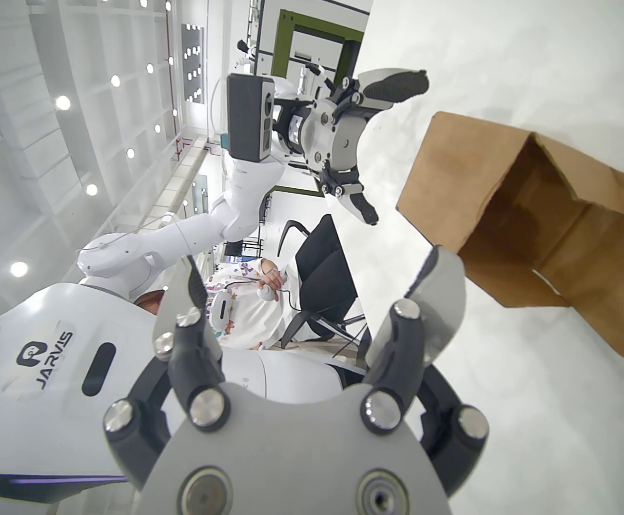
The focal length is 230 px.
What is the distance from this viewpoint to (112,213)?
4689mm

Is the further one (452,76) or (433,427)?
(452,76)

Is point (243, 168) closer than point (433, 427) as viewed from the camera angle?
No

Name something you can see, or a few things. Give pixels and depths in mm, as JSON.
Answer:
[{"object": "carton", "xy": [463, 160], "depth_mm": 142}]

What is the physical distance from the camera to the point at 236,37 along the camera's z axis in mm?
5130

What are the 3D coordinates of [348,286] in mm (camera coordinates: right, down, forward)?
(127, 125, 735)

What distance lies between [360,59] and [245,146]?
0.448 metres

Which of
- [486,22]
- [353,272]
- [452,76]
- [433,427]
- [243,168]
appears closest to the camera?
[433,427]

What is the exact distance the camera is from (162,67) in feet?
18.034

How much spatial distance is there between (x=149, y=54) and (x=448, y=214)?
7.606 meters

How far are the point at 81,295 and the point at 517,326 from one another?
21.80 inches

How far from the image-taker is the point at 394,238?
35.0 centimetres

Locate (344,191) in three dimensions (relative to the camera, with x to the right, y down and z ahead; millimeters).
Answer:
(39, -58, 248)

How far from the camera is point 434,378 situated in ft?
0.261

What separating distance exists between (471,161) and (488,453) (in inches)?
9.63

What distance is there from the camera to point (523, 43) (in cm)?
17.0

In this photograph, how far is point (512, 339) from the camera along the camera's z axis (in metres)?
0.177

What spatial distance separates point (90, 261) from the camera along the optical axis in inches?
16.89
